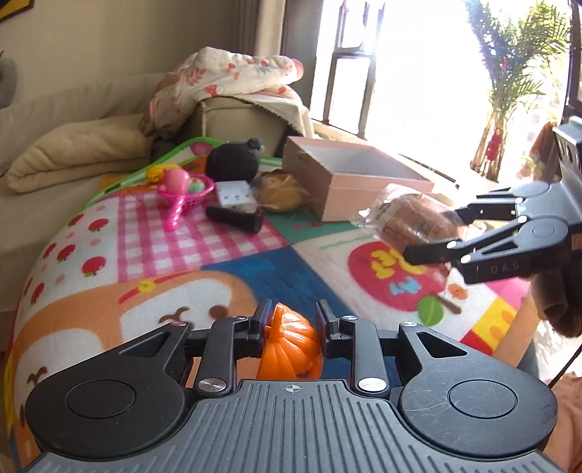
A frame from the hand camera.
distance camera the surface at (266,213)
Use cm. About 36.9 centimeters.
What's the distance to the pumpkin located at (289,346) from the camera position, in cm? About 10.5 centimeters.
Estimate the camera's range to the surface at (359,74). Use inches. About 100.7 inches.
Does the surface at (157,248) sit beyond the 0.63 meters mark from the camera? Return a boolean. False
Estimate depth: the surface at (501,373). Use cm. About 5.2 centimeters.
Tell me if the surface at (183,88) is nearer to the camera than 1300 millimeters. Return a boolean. True
